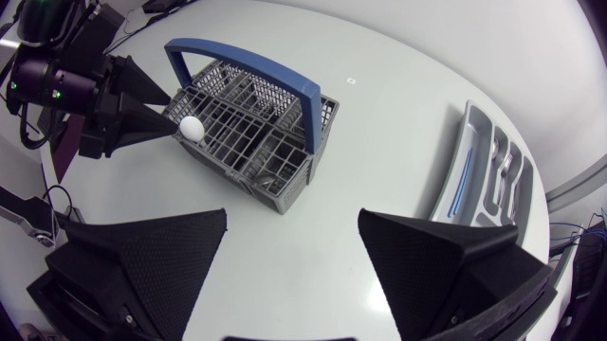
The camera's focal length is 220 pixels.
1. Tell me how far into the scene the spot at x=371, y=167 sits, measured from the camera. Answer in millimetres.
360 mm.
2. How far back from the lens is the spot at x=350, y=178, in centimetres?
That's 35 cm.
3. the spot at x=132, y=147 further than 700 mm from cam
no
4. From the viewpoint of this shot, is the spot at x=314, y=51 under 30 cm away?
no
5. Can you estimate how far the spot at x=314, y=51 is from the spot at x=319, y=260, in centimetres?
roughly 46 cm
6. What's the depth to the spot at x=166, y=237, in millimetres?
Roughly 54 mm.
